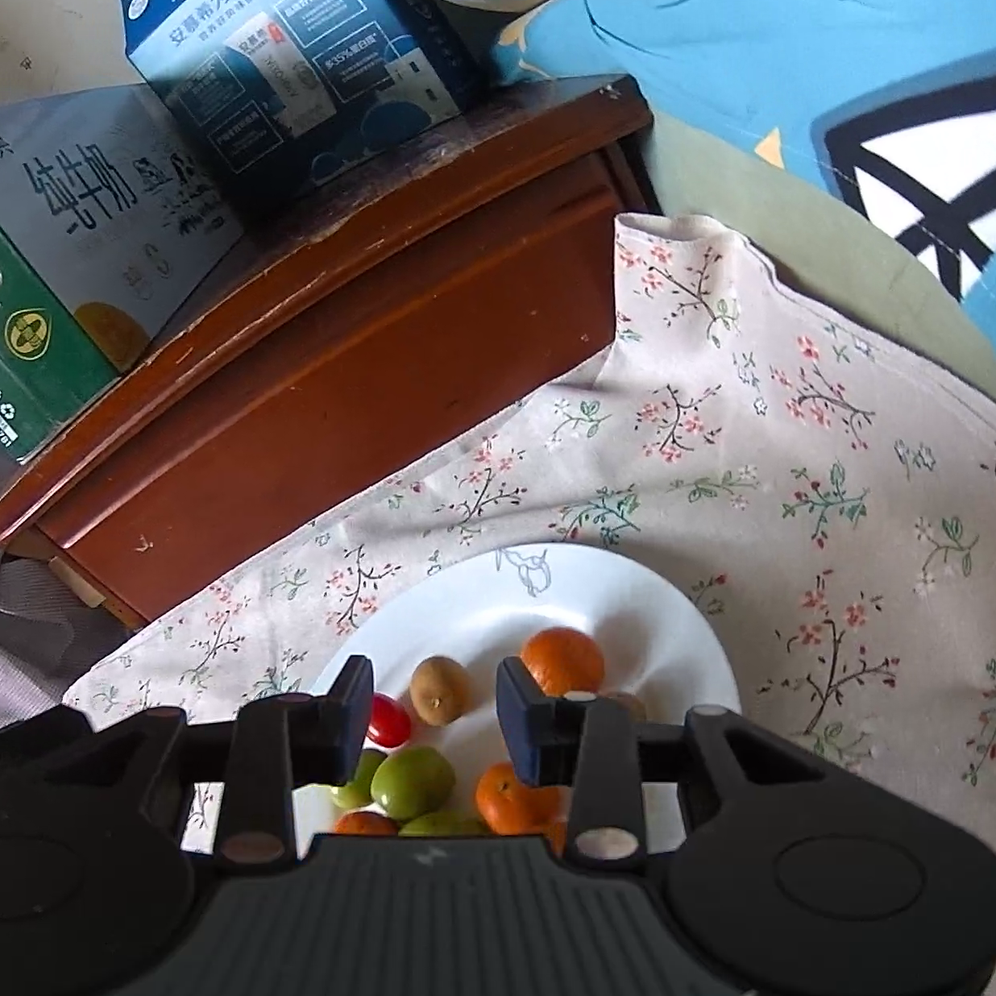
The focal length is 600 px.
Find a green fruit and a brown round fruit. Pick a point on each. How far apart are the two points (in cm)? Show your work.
Green fruit: pixel (417, 778), depth ≈ 21.4 cm
Brown round fruit: pixel (438, 684), depth ≈ 24.0 cm
Offset across the image ≈ 3.2 cm
Depth offset = 24.0 − 21.4 = 2.6 cm
Total distance = √(offset across the image² + depth offset²) = √(3.2² + 2.6²) = 4.1 cm
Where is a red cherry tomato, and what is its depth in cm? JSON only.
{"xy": [389, 720], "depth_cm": 24.9}
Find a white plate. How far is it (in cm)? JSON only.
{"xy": [475, 612], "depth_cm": 27.9}
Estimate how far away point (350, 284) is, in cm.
29.2
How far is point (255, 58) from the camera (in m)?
0.37
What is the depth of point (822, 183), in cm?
14.2
